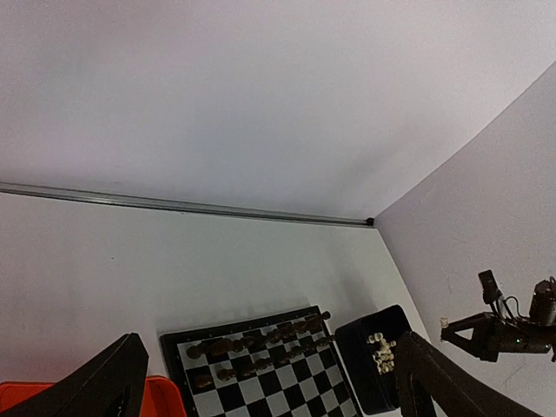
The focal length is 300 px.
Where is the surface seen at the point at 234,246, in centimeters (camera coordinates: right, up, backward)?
(-5.9, -7.0, -48.5)

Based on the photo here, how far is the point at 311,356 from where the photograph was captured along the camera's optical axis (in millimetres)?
414

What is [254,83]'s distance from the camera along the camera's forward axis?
0.344 m

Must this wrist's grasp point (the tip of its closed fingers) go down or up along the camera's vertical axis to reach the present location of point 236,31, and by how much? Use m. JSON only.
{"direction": "up", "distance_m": 0.235}

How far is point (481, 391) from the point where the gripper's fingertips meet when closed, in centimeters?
6.9

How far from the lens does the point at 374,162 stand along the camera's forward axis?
23.98 inches

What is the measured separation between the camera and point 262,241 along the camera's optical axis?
0.535m

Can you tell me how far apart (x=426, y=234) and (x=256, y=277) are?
569mm

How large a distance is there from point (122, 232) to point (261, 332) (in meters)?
0.238

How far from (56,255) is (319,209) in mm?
569

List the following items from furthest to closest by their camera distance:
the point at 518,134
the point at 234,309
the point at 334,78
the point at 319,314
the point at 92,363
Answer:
1. the point at 518,134
2. the point at 319,314
3. the point at 234,309
4. the point at 334,78
5. the point at 92,363

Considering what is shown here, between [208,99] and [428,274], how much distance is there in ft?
2.469

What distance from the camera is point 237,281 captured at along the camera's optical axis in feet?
1.455

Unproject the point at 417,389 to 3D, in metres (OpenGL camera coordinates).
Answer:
(0.049, -0.061, -0.076)

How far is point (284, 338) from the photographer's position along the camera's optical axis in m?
0.407

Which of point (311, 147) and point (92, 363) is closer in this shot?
point (92, 363)

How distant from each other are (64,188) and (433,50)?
23.64 inches

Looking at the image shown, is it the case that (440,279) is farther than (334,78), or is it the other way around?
(440,279)

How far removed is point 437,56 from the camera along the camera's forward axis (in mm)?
391

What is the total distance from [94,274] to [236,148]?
0.872 ft

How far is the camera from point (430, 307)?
0.733m

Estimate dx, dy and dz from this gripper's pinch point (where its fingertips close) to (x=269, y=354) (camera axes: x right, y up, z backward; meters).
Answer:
(0.001, -0.156, -0.284)

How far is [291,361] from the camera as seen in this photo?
389 mm

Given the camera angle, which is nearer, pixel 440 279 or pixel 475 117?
pixel 475 117

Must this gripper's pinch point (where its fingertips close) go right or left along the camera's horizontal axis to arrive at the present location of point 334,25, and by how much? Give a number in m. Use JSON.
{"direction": "right", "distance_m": 0.078}

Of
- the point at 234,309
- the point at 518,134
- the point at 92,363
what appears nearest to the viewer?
the point at 92,363

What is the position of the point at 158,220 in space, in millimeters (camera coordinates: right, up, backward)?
(-166, -24, -422)
